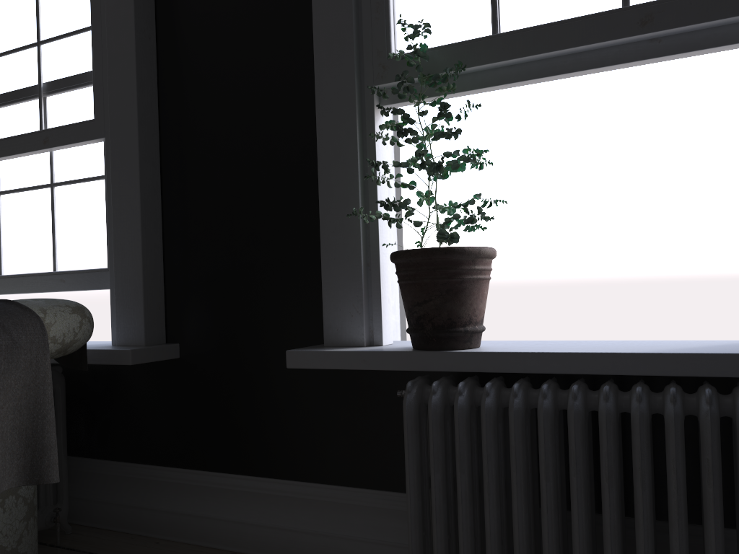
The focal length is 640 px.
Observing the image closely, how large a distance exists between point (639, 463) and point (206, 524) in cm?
194

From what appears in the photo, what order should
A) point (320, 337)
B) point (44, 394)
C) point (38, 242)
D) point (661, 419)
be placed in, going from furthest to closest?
point (38, 242), point (320, 337), point (661, 419), point (44, 394)

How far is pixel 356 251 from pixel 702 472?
1343 millimetres

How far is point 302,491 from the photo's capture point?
2687mm

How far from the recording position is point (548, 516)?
189cm

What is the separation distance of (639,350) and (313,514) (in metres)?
1.48

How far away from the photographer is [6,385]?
1860 mm

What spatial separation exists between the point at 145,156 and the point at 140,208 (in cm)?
24

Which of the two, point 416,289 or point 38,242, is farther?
point 38,242

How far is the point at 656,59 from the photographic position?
207 centimetres

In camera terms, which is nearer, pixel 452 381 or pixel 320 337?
pixel 452 381

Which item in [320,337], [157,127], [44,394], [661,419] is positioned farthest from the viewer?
[157,127]

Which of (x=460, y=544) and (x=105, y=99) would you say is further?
(x=105, y=99)

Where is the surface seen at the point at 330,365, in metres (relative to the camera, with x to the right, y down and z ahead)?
(-0.14, 0.27, 2.31)

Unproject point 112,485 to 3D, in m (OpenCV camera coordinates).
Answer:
(-1.27, 0.96, 3.16)

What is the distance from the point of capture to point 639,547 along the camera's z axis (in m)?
1.79

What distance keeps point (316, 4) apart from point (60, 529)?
2.74 m

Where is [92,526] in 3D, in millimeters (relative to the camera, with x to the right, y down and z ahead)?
(-1382, 1182, 3188)

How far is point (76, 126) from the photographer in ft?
10.2

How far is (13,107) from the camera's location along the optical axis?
132 inches

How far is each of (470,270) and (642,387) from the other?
63 cm

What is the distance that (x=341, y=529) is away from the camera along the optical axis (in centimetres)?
260

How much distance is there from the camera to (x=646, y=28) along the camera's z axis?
79.5 inches
